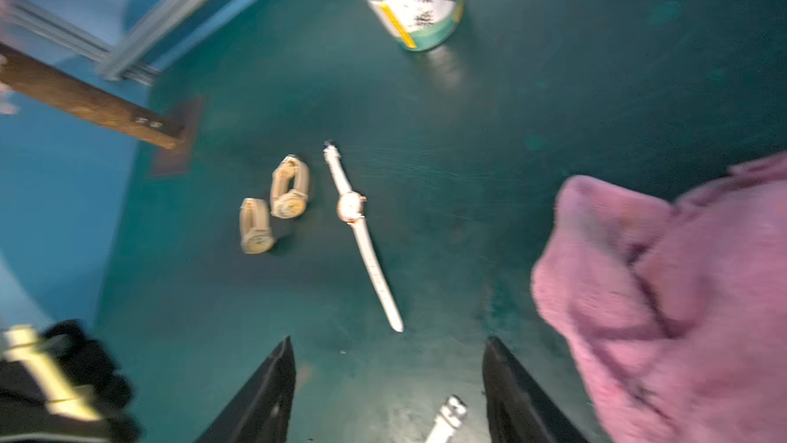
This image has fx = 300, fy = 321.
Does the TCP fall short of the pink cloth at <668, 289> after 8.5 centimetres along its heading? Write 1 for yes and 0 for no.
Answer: 0
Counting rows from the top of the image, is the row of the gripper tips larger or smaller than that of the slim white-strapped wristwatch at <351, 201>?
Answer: larger
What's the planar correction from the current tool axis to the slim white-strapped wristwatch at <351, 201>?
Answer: left by 3.4 centimetres / down by 5.5 centimetres
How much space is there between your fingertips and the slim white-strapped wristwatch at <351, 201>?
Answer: around 22.0 centimetres
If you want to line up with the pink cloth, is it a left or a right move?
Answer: right
